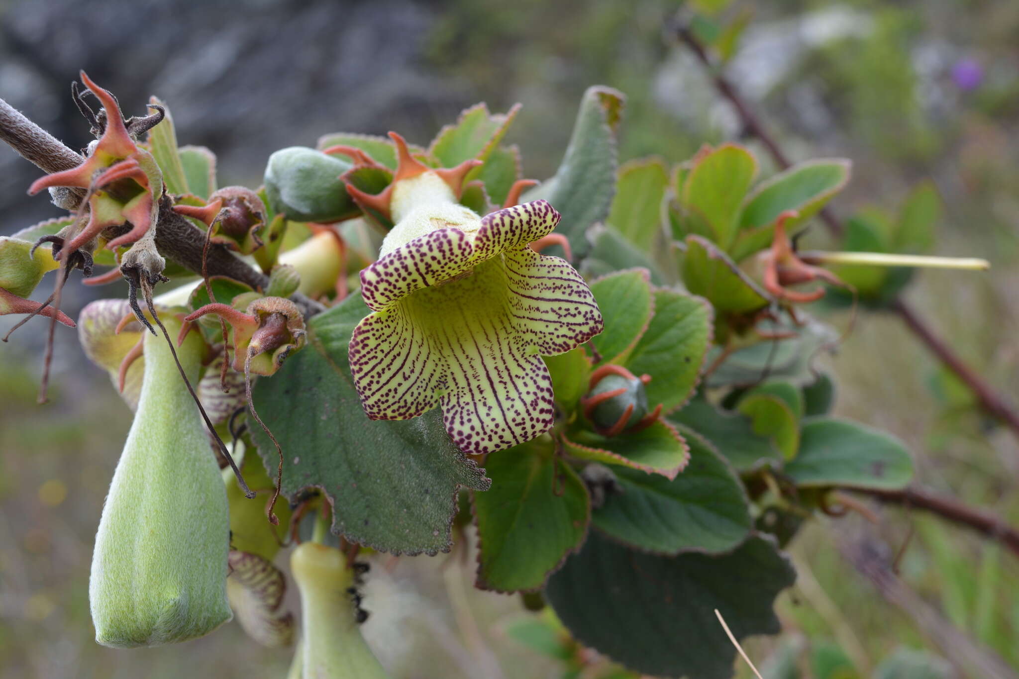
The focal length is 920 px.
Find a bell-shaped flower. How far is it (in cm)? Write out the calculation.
Location: (465, 316)
Edges: (395, 136), (490, 450)
Apparent size = √((490 - 395)² + (450 - 136)²) = 328 px
Actual size ≈ 4.8 cm
Depth = focal length × actual size / apparent size = 920 × 4.8 / 328 = 13.5 cm
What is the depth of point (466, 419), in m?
0.131
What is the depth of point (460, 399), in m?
0.134
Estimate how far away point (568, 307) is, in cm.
13.5
